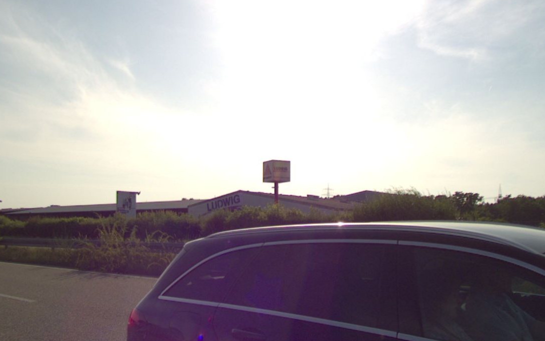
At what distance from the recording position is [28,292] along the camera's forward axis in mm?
10101

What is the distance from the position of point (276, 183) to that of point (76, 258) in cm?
3414

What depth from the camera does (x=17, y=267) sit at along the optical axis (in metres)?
15.8

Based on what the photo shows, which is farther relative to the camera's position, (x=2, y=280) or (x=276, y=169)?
(x=276, y=169)

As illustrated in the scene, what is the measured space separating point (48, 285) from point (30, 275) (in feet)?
8.07

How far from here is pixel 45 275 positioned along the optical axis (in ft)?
43.7

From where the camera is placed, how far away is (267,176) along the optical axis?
49.7m

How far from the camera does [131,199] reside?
68.9 metres

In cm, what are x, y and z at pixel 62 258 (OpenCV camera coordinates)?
(-732, 295, 1669)

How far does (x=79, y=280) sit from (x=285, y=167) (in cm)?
3861

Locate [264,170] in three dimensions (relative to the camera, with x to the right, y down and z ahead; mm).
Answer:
(-864, 67, 50457)

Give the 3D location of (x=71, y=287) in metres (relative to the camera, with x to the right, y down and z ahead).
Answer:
(-4.53, 2.56, 10.75)

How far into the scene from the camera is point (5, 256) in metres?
18.8

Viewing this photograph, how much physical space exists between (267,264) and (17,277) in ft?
38.4

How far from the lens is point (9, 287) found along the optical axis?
10870 mm

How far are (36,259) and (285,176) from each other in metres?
34.1

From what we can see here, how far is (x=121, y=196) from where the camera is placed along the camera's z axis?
222 feet

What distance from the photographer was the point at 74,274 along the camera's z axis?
43.8ft

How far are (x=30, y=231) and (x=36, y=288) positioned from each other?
57305 mm
